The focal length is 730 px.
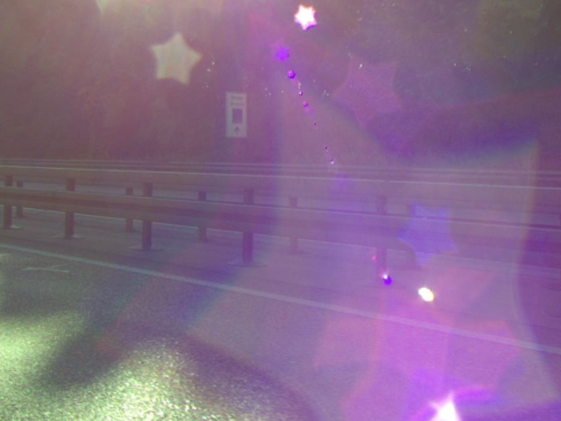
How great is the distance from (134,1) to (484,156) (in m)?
23.2

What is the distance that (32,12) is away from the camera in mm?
45971

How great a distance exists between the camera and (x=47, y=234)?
12460mm

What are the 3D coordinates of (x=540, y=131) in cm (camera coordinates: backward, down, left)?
(-2344, -251, -854)

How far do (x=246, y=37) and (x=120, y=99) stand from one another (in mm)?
8864

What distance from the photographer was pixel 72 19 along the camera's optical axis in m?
42.2

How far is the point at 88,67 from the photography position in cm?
4344

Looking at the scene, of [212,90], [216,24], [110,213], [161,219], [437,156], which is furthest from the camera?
[212,90]

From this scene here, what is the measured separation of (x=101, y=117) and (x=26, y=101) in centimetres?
955

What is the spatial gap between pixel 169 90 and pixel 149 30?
11.3 ft

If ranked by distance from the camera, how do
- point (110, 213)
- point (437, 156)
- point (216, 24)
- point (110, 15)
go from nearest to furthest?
point (110, 213)
point (437, 156)
point (216, 24)
point (110, 15)

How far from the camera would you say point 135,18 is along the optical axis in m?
36.1

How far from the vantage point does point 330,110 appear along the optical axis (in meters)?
29.4

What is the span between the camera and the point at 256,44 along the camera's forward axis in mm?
33475

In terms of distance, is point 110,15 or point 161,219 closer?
point 161,219

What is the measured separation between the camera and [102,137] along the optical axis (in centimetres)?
3897

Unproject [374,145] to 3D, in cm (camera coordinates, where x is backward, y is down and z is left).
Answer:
(-2738, -241, -357)

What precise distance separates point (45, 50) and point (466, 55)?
28.9 metres

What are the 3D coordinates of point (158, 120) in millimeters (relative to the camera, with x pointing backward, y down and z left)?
(-36794, -4402, 6101)

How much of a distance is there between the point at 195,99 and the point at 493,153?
1552 centimetres

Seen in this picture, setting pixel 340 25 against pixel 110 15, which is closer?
pixel 340 25

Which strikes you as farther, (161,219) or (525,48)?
(525,48)

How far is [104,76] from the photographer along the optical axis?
132ft
